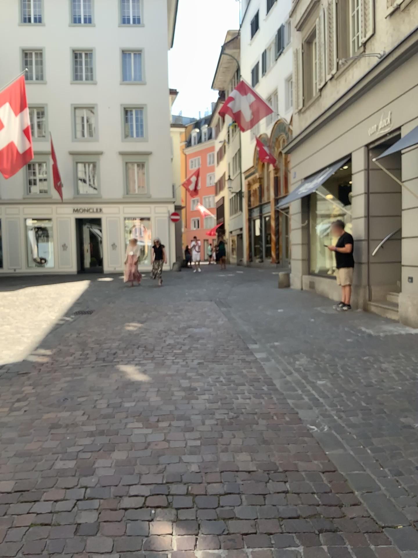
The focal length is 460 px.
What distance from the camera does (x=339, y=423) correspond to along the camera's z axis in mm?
3348

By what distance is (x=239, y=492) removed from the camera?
2.40 meters

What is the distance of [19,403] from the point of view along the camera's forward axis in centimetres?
381

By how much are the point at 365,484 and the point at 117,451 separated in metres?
1.46

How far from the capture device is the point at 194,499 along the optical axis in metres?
2.34

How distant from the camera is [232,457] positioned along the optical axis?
9.12ft

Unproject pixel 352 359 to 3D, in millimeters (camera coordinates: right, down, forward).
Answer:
(1497, 862, 4859)

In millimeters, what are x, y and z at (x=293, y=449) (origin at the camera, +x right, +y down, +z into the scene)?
(529, 1079, 2918)

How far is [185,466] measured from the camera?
267cm

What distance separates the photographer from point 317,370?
4.57 metres

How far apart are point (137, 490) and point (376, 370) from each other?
286cm

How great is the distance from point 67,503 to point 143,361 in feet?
8.71

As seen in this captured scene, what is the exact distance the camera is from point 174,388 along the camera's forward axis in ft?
13.4

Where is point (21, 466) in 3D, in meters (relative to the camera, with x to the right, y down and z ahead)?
(-1.09, 1.10, 2.69)

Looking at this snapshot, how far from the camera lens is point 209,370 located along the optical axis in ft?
15.2
